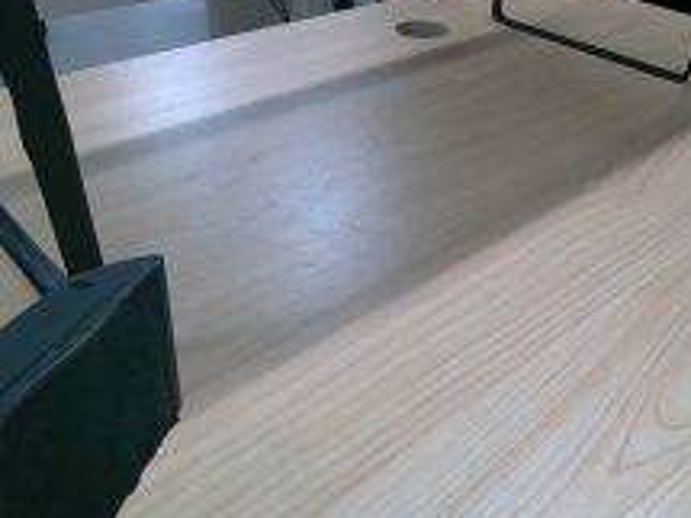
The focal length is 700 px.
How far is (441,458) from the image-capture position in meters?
0.280

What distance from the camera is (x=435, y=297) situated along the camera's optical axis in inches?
14.39

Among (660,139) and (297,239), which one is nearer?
(297,239)

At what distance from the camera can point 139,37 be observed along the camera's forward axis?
2121mm

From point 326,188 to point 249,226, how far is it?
0.063 m

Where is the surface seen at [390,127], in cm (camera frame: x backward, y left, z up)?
(-53.7, -3.6, 10.2)

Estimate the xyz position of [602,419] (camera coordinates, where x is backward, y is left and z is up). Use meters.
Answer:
(-0.293, -0.111, -0.069)

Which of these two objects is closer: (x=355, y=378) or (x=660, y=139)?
(x=355, y=378)

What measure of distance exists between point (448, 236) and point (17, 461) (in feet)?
1.186

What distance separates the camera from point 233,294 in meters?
0.372

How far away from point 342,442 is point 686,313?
0.633 ft

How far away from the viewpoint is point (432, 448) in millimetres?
285

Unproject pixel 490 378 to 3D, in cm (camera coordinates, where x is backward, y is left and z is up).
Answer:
(-31.6, -6.6, -5.4)

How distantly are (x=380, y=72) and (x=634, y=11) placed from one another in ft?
1.248

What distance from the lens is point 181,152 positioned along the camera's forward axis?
506 millimetres

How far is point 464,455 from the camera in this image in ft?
0.925

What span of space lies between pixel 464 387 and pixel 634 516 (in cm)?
8.9

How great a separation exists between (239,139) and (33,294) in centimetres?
19.7

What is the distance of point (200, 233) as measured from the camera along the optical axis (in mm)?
420

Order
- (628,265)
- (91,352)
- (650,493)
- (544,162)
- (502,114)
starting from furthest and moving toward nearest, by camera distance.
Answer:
(502,114) → (544,162) → (628,265) → (650,493) → (91,352)

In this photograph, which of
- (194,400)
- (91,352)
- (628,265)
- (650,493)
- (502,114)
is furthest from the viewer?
(502,114)

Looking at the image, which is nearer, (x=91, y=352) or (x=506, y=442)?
(x=91, y=352)

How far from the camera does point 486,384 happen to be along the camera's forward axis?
313 millimetres
